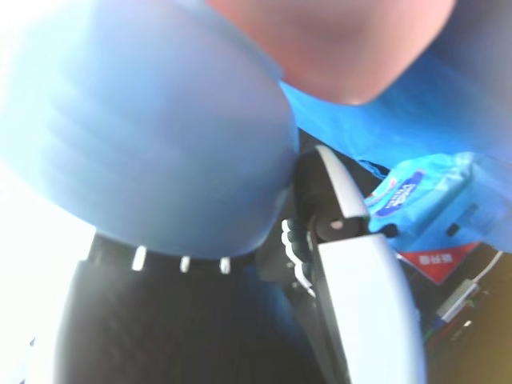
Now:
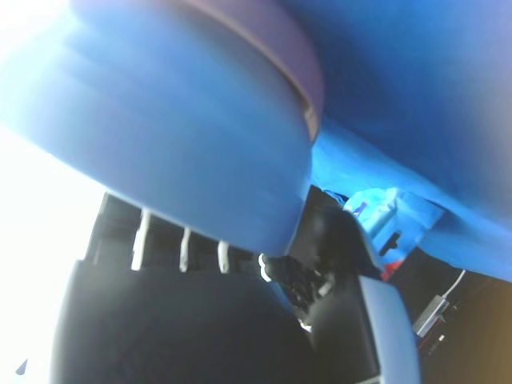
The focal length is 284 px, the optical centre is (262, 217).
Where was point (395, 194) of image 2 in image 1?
[470, 159]
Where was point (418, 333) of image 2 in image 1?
[443, 317]
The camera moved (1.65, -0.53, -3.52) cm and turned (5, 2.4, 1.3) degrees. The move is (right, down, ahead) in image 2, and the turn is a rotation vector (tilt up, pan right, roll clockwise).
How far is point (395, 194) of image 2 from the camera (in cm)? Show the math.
Match in image 1: (470, 159)
Lens distortion: too large to triangulate
Depth by eye ≈ 19.0 cm
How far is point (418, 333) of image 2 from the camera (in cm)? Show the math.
Match in image 1: (443, 317)
Lens distortion: too large to triangulate
Depth by eye ≈ 57.0 cm
